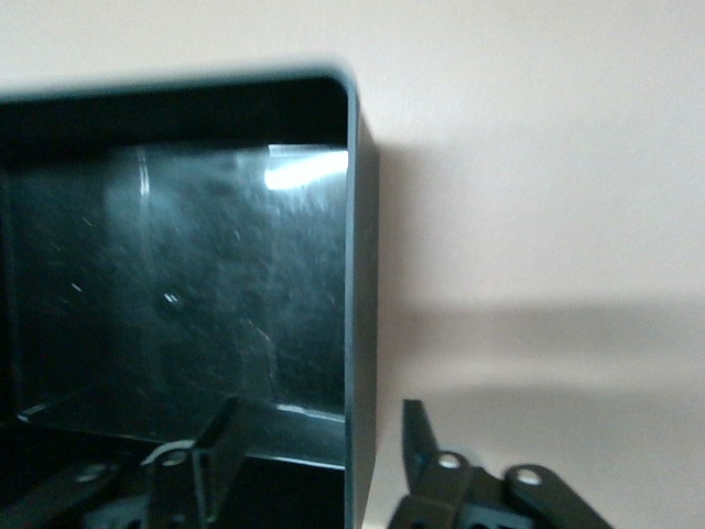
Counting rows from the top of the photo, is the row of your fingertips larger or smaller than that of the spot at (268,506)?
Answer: smaller
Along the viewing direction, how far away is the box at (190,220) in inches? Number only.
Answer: 11.6
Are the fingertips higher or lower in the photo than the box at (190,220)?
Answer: lower
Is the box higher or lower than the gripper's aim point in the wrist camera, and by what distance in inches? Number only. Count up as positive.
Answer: 3.0
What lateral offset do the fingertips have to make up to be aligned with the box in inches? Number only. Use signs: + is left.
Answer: 4.0
